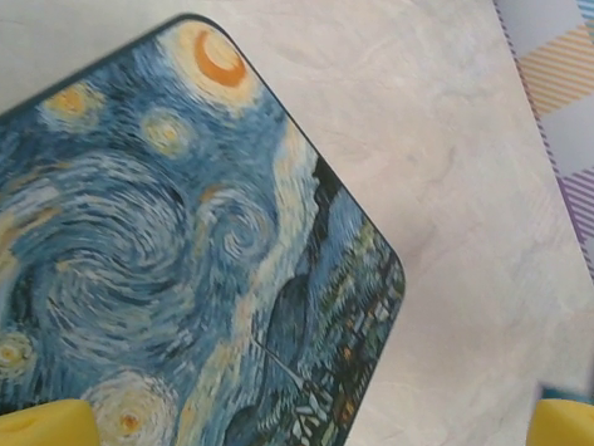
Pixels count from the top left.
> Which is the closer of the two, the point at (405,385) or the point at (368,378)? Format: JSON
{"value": "point at (368,378)"}
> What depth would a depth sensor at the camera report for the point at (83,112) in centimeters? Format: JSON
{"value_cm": 12.4}
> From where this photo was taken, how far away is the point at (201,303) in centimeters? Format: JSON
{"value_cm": 13.1}
